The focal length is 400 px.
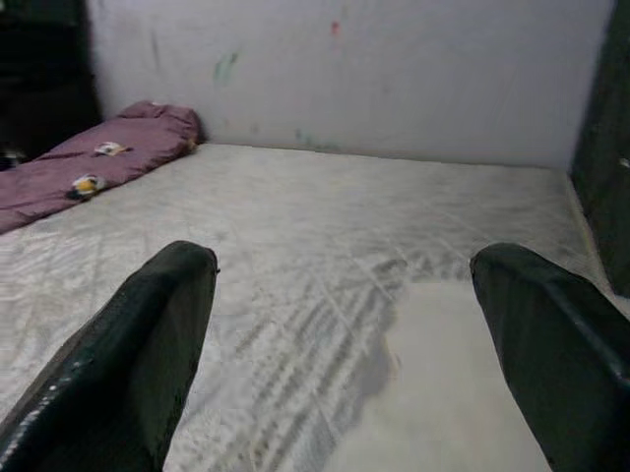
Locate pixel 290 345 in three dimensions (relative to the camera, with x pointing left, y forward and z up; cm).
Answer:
(3.3, 58.5, -16.7)

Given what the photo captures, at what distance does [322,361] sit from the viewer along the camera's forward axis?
0.557 m

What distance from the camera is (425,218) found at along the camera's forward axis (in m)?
0.904

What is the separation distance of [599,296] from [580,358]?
13 mm

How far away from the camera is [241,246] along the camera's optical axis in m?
0.848

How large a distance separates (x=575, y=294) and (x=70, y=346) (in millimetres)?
83

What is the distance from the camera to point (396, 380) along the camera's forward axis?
35.5 centimetres

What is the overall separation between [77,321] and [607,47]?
1.207m

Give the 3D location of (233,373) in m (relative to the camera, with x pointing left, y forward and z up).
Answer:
(0.107, 0.544, -0.193)

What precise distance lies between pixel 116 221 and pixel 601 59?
3.985 feet

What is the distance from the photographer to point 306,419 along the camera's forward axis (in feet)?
1.570

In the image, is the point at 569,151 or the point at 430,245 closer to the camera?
the point at 430,245

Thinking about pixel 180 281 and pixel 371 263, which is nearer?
pixel 180 281

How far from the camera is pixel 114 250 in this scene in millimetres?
867

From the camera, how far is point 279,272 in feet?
2.463

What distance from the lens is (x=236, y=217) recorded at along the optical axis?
0.970m

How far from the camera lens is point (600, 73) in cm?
92.3

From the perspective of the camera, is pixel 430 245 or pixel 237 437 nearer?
pixel 237 437

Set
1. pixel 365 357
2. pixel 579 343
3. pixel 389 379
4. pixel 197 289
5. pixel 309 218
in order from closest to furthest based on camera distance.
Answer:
pixel 579 343
pixel 197 289
pixel 389 379
pixel 365 357
pixel 309 218

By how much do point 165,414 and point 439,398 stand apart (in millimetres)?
267

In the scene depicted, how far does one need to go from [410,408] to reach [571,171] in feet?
3.274

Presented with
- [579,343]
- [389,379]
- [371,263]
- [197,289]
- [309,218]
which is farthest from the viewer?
[309,218]

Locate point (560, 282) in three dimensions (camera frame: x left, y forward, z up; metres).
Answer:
(-0.046, 0.074, -0.010)
